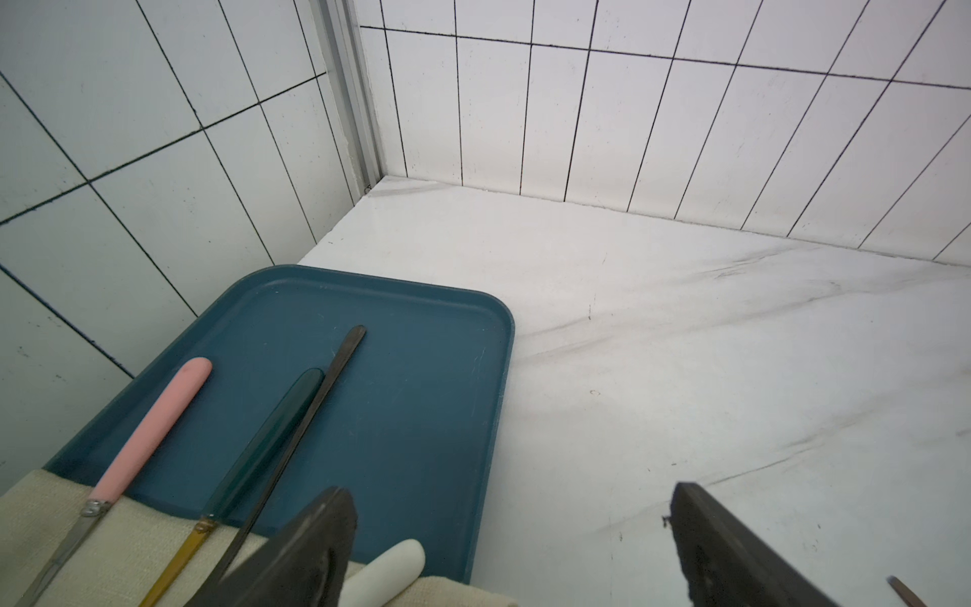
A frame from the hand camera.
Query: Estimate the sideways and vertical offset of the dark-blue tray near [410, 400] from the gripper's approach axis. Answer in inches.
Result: left 2.3 inches, down 2.6 inches
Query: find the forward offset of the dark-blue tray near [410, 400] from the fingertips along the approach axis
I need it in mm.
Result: ~110 millimeters
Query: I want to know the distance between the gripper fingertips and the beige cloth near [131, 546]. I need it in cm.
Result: ~19.3 centimeters
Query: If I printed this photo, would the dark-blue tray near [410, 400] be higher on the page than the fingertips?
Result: yes
